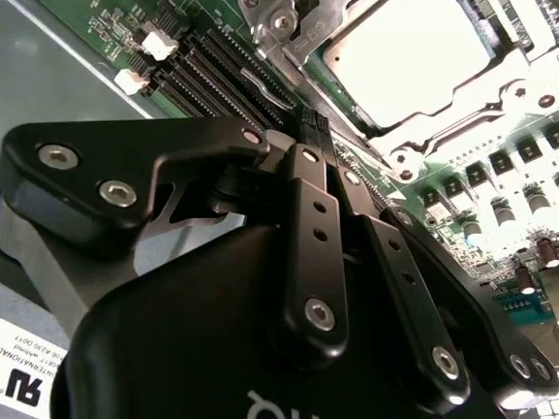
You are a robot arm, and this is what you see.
**Question:** Is the camera more than 4.9 inches away from point (126, 195)?
A) Yes B) No
**Answer:** B

**Question:** Is the camera more than 2.6 inches away from point (494, 113)?
A) Yes B) No
**Answer:** A

**Question:** Is the camera more than 10 inches away from point (27, 51)?
A) No B) Yes
**Answer:** A

**Question:** Is the camera more than 2 inches away from point (335, 393)?
A) Yes B) No
**Answer:** A

**Question:** Is the camera more than 5 inches away from point (78, 227)?
A) Yes B) No
**Answer:** B

